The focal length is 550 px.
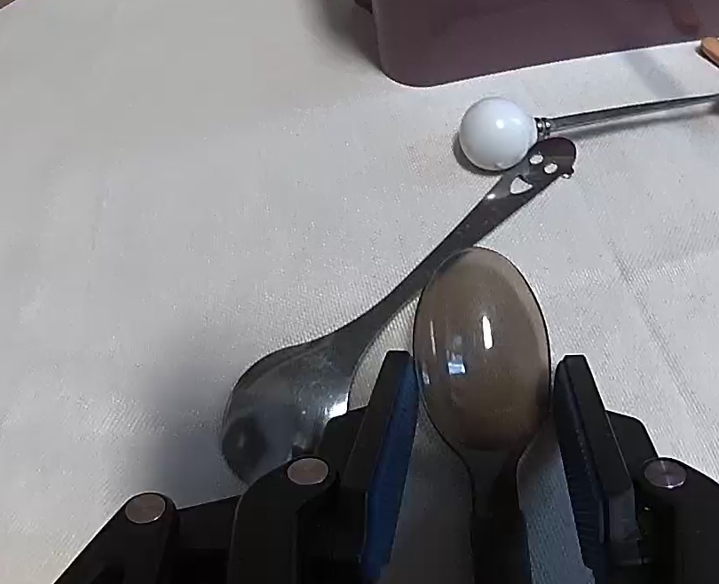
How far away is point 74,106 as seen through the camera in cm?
20.1

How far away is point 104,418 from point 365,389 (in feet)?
0.235

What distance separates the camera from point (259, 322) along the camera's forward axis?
14.3 centimetres

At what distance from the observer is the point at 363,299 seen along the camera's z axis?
142 mm

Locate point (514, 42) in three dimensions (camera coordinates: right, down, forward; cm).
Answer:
(5.1, -8.5, 16.8)

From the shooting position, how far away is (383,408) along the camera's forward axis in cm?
10.5

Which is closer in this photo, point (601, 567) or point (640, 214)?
point (601, 567)

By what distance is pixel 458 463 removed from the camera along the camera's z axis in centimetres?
11.8

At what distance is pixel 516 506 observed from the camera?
109 mm

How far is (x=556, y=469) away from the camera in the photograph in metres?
0.114

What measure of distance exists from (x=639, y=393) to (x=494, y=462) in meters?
0.041

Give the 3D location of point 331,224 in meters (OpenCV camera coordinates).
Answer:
(-0.008, -0.019, 0.155)

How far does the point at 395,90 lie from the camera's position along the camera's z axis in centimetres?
18.1

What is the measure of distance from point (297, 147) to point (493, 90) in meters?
0.070

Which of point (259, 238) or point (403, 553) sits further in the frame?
point (259, 238)

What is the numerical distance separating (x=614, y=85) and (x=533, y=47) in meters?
0.033

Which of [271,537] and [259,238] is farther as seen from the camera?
[259,238]

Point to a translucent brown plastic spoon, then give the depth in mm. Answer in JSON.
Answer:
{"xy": [480, 335], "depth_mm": 122}

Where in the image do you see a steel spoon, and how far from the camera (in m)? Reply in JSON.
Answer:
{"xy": [295, 398], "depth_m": 0.130}
